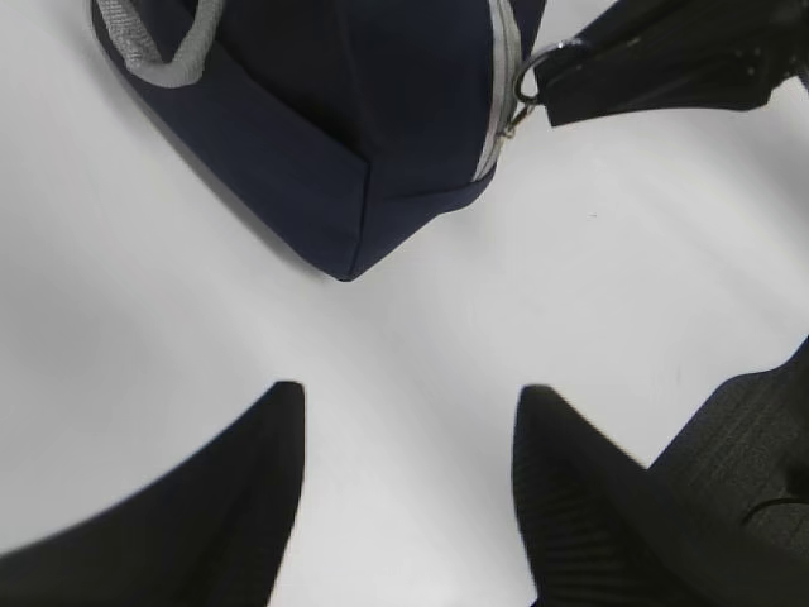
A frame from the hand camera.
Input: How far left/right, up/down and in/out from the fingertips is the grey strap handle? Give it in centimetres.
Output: 13.6 cm left, 7.8 cm up and 22.5 cm forward in the gripper frame.
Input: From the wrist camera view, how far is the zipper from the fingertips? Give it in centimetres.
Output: About 16.1 cm straight-line.
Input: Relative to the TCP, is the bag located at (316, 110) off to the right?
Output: no
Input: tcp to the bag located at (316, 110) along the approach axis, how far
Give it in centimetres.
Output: 15.9 cm from the fingertips.
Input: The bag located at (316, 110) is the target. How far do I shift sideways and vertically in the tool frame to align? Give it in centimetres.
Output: To line the gripper up with the bag located at (316, 110) in its own frame, it should move 3.9 cm left and 5.1 cm up.
